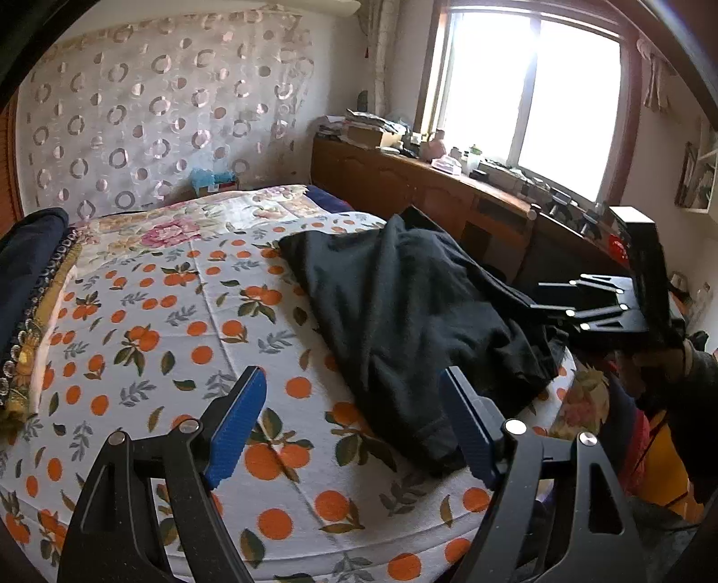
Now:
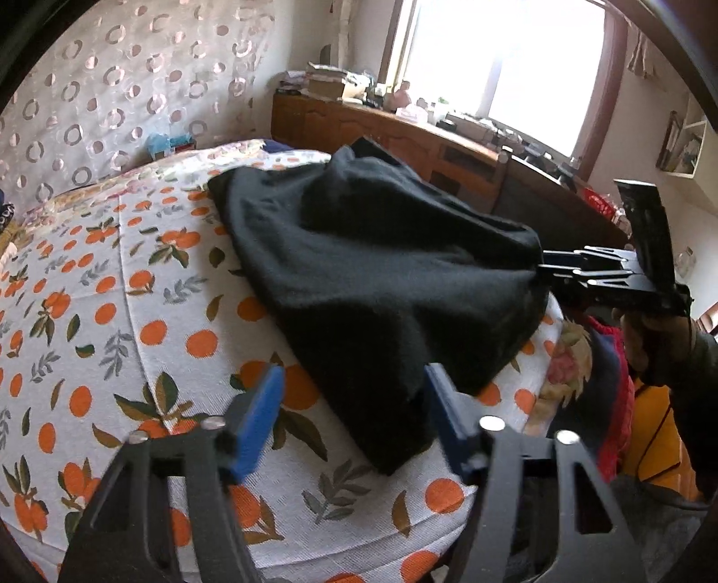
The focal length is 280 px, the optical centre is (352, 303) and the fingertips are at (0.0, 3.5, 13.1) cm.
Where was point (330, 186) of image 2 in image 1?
[386, 256]
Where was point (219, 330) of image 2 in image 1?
[311, 377]
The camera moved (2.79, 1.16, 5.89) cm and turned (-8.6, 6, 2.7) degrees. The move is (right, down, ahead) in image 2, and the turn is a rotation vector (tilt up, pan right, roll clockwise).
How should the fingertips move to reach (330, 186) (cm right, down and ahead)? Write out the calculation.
Match in image 1: (386, 256)
Lens distortion: too large to triangulate
Depth ~ 23.3 cm
Right of the camera ~ -1.9 cm
Down from the camera ~ -10.4 cm
Offset = (right, down, depth) - fingertips = (-1.9, -10.4, 23.3) - (0.0, 3.5, 13.1) = (-1.9, -13.9, 10.2) cm
Would closing now pinch that exact spot? no
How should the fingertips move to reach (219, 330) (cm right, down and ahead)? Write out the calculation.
Match in image 1: (311, 377)
Lens distortion: too large to triangulate
Depth ~ 15.3 cm
Right of the camera ~ -7.9 cm
Down from the camera ~ 1.6 cm
Offset = (right, down, depth) - fingertips = (-7.9, 1.6, 15.3) - (0.0, 3.5, 13.1) = (-7.9, -1.9, 2.2) cm
Would closing now pinch that exact spot? no
